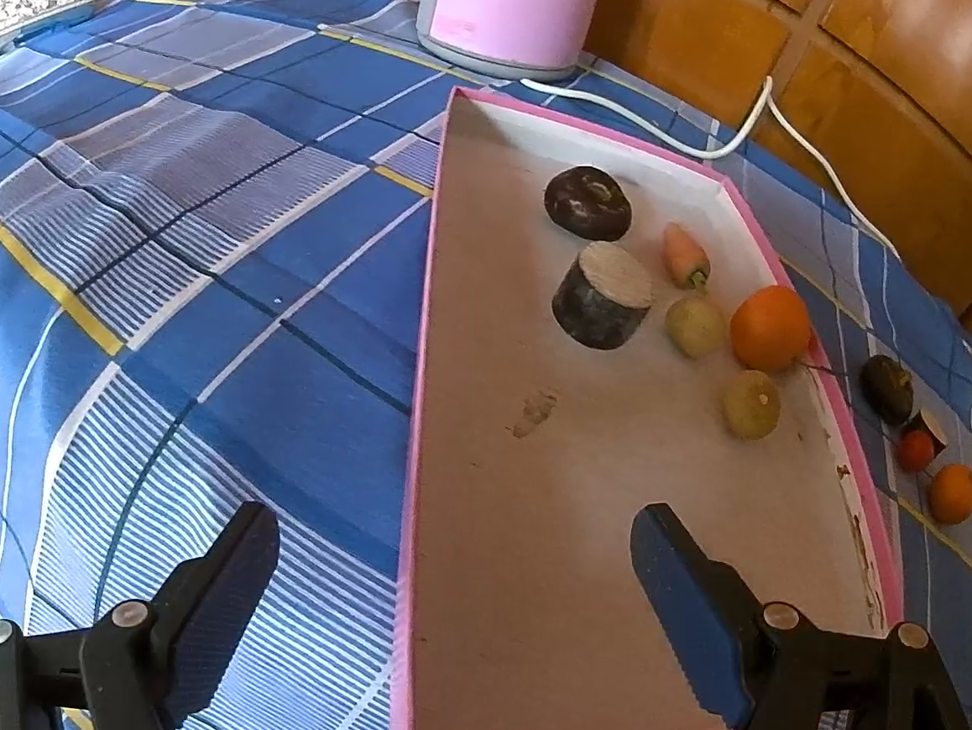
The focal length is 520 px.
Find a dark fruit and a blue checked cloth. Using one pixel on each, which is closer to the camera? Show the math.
Dark fruit: pixel (585, 202), depth ≈ 22.5 cm
Blue checked cloth: pixel (152, 228), depth ≈ 18.7 cm
Compare the depths: 18.7 < 22.5
Closer to the camera: blue checked cloth
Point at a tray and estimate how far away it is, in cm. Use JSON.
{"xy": [534, 656], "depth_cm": 12.4}
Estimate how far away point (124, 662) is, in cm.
5.4
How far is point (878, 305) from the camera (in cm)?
32.7
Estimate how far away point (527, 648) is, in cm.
12.5
